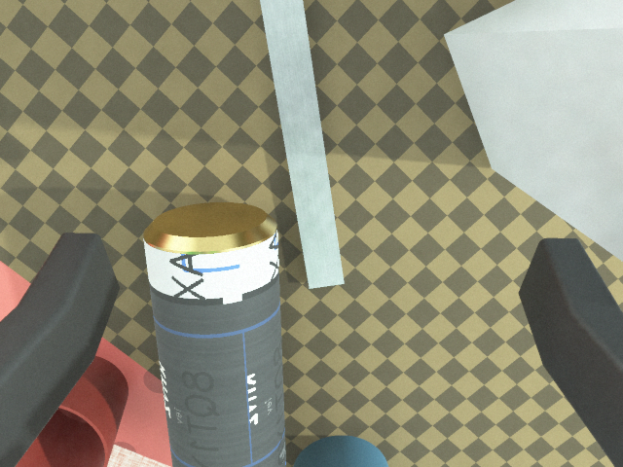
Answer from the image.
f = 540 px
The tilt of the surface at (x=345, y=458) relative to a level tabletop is 83 degrees.
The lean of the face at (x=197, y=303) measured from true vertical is 86 degrees.
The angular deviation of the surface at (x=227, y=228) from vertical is 0 degrees.
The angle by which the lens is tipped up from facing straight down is 20 degrees.
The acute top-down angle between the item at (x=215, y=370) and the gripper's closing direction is 89 degrees.
